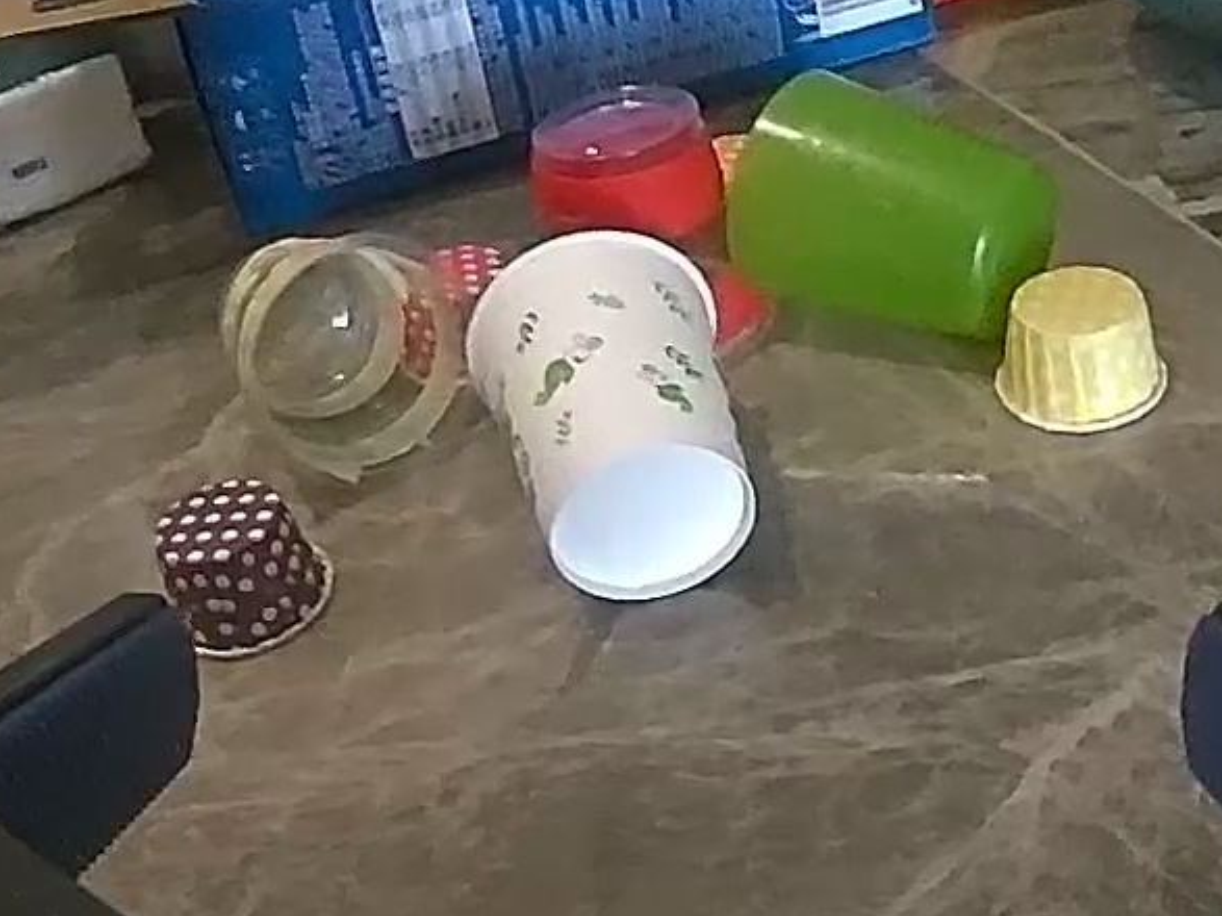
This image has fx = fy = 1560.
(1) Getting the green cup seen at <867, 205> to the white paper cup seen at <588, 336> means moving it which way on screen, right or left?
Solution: left
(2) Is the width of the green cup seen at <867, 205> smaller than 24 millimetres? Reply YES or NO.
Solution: NO.
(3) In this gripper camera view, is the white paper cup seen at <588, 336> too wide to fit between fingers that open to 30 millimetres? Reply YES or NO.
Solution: YES.
